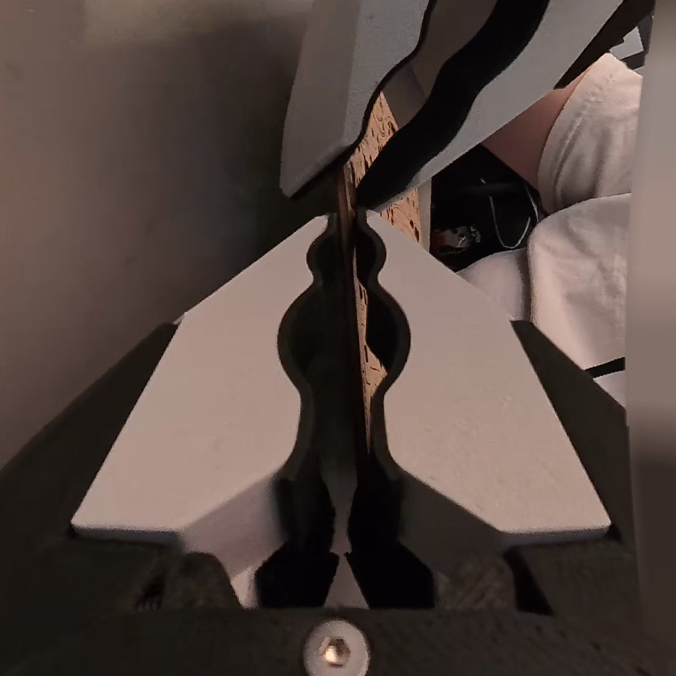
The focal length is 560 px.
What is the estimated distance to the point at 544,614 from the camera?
6.0cm

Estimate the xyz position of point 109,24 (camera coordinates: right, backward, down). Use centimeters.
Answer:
(-5.4, -12.5, -7.5)

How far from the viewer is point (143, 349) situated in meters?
0.092

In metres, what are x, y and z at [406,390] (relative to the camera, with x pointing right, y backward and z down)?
(0.010, -0.084, 0.007)

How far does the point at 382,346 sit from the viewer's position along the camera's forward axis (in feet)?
0.350

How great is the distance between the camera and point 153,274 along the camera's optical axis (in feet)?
0.435

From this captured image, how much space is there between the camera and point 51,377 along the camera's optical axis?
108 mm

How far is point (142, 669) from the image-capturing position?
0.054 metres

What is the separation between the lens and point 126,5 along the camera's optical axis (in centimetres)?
13.0

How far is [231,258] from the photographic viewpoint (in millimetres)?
160

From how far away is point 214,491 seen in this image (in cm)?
7.2
